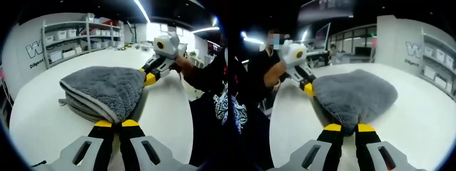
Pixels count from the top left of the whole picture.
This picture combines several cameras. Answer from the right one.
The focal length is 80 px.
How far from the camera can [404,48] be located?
5.792 feet

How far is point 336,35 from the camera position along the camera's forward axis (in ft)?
15.36

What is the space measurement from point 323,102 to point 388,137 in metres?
0.15

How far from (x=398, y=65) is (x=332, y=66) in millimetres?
2643

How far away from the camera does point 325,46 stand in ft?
1.65

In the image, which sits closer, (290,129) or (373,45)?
(290,129)

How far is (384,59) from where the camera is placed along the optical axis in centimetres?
255.9

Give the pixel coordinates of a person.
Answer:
(245, 96)

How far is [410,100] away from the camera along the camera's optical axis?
8.48 inches

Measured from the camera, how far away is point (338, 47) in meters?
4.99

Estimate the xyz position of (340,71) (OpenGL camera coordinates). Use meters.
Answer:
(-0.041, 0.117, -0.493)

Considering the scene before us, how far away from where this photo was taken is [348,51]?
443.7cm

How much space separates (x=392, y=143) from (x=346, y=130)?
95 millimetres

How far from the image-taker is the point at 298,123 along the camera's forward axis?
0.13m

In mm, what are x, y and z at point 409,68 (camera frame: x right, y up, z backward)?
(2184, 698, -1882)

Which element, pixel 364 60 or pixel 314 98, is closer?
pixel 314 98

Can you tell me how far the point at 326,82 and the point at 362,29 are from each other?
14.681ft

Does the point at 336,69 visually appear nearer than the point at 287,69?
No
